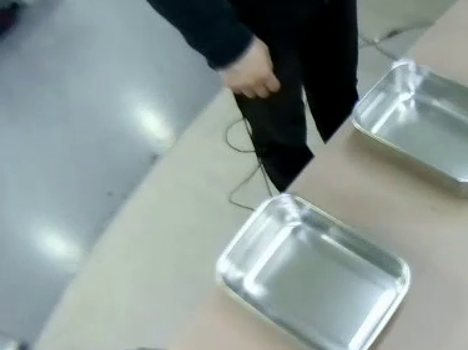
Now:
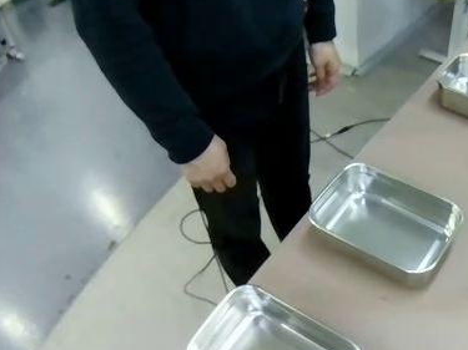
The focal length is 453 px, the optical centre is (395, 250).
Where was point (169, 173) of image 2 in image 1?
[211, 83]
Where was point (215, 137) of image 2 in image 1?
[255, 40]
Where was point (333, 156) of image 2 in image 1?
[382, 61]
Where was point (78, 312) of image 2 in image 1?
[120, 227]
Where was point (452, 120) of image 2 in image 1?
out of view
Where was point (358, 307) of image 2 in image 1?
[406, 217]
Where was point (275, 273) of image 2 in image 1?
[316, 180]
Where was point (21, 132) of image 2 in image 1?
[58, 56]
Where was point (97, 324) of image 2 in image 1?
[140, 239]
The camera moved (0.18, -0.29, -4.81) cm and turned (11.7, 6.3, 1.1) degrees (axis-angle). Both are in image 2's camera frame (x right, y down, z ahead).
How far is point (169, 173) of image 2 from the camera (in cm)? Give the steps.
In image 1: (211, 83)
Lens distortion: too large to triangulate
Depth by eye ≈ 189.0 cm
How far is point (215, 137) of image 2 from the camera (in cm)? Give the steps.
In image 1: (255, 40)
Lens distortion: too large to triangulate
Depth by eye ≈ 74.2 cm
